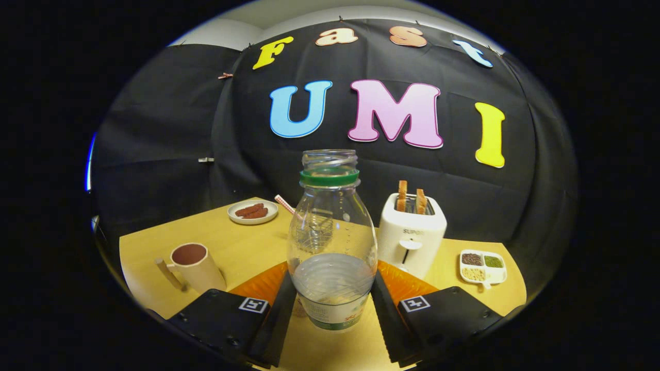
### The spot at column 323, row 221 further away than the spot at column 265, row 238?
no

### The spot at column 475, row 152 further away than the spot at column 339, row 218?
yes

### The spot at column 415, row 114 further away than the spot at column 256, row 298?
yes

### How far apart are the spot at column 323, row 221 and the spot at column 474, row 229 in real space, point to point in centimetres? Round it. Leave out the unit.
69

